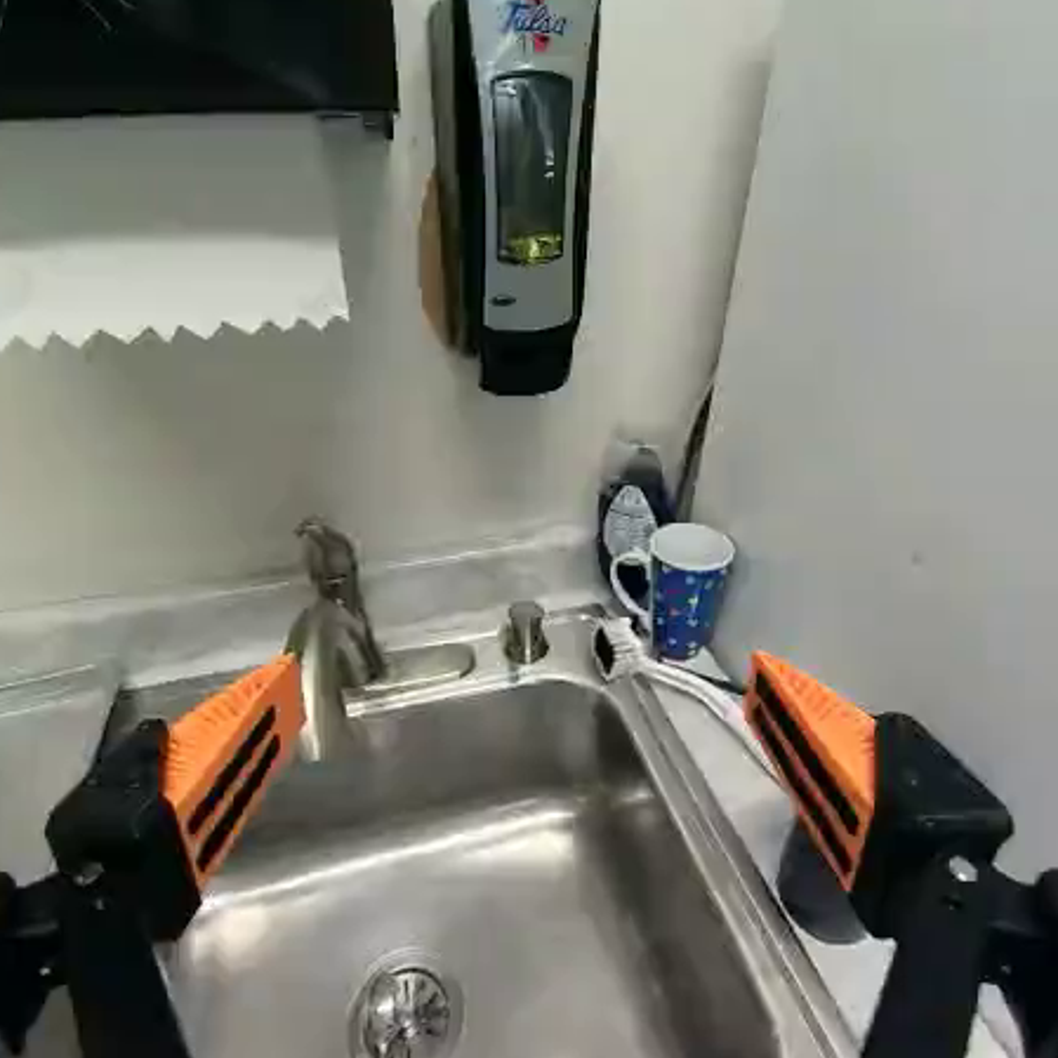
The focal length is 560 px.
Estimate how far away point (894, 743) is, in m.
0.128
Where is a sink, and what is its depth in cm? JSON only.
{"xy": [453, 844], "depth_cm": 67.5}
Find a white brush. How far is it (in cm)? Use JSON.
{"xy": [620, 649], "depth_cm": 61.2}
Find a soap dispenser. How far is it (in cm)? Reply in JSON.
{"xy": [531, 170], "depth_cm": 41.7}
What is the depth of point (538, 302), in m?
0.475
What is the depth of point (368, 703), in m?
0.610
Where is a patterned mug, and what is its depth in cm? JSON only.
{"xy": [689, 590], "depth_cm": 59.0}
